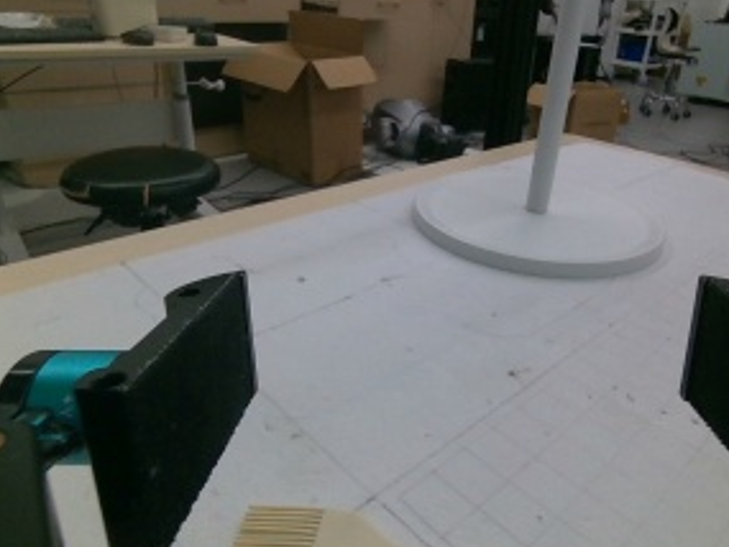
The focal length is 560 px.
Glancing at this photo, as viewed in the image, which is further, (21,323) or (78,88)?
(78,88)

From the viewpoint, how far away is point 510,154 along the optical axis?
2.311 ft

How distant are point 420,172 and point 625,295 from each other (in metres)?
0.331

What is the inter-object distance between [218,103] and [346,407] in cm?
261.3

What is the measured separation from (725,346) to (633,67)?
5512 mm

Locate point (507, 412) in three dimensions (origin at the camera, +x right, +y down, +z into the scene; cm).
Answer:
(6.8, 6.7, 25.9)

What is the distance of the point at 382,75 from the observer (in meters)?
2.920

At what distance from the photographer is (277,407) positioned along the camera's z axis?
263 millimetres

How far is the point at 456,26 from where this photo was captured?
10.654ft

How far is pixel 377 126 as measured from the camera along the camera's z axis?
265.1cm

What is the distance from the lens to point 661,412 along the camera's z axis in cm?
25.9

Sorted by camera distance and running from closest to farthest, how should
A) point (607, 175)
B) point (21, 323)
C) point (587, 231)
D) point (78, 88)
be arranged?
1. point (21, 323)
2. point (587, 231)
3. point (607, 175)
4. point (78, 88)

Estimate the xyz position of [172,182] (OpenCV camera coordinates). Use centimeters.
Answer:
(-38.6, -18.4, 116.5)

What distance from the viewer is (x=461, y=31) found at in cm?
329.8

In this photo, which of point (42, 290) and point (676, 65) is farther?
point (676, 65)

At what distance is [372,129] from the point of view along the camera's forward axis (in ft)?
8.790

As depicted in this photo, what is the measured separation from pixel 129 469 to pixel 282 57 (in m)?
2.372
